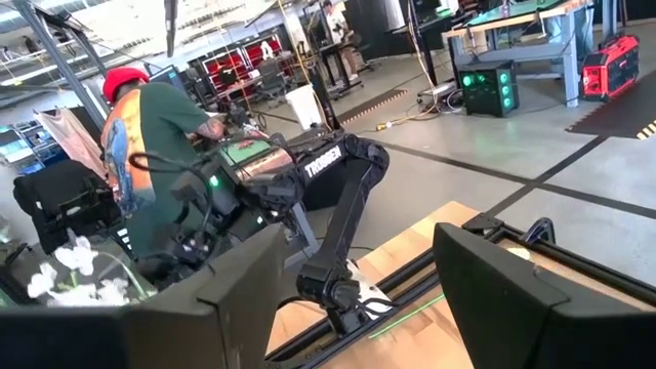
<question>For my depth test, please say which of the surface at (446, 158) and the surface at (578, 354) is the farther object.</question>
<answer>Probably the surface at (446, 158).</answer>
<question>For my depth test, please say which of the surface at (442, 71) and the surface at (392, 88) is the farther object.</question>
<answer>Probably the surface at (392, 88).</answer>
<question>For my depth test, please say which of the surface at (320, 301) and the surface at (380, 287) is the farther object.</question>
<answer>Probably the surface at (380, 287).</answer>
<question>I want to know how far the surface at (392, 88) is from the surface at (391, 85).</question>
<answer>Around 0.16 meters, point to point.</answer>
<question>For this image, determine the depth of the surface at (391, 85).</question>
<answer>5.53 meters, roughly.</answer>
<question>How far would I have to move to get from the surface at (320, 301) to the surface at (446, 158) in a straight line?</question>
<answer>2.56 meters</answer>
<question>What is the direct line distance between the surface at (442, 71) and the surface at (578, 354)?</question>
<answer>approx 4.86 meters</answer>
